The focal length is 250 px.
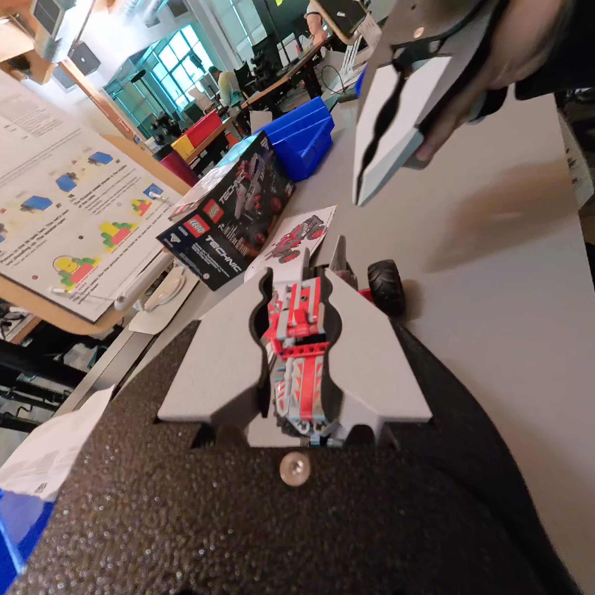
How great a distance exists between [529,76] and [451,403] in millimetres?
263

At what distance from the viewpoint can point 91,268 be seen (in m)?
0.409

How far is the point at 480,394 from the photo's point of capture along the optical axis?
0.190m

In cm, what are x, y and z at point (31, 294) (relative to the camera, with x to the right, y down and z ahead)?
(-39.4, -0.4, 36.9)

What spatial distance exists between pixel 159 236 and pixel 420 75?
0.395 metres

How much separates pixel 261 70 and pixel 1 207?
342.1cm

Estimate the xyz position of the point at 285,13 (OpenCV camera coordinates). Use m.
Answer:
(-0.228, -5.425, 4.768)

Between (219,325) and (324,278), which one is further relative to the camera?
(324,278)

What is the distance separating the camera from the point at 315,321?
0.167 m

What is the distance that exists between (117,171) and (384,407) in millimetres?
595

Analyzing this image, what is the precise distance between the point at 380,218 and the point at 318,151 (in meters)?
0.350

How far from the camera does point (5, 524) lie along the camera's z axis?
0.686ft

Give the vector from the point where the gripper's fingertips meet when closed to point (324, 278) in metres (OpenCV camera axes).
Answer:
(0.014, 0.005, -0.026)

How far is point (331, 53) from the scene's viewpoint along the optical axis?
3.536 m

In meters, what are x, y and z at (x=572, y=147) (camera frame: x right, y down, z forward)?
(0.617, -0.336, 0.560)

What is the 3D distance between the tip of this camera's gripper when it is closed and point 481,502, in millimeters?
123

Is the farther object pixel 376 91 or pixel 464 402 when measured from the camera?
pixel 376 91

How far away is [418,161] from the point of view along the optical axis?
207 millimetres

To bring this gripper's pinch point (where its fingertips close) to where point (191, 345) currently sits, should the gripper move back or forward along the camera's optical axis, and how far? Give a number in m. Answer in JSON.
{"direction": "back", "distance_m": 0.068}

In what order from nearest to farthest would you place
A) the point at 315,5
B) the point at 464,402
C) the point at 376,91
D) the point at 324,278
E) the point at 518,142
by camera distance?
1. the point at 464,402
2. the point at 324,278
3. the point at 376,91
4. the point at 518,142
5. the point at 315,5

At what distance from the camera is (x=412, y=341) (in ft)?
0.284

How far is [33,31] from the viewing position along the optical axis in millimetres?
4196

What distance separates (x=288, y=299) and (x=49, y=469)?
1.318ft

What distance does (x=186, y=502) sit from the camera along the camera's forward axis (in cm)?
4.5

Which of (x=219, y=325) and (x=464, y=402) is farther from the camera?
(x=219, y=325)

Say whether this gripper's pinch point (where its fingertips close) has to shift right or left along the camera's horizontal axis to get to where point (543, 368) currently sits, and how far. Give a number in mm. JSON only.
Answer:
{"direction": "right", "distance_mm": 179}

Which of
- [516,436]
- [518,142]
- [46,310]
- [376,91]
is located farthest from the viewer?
[46,310]
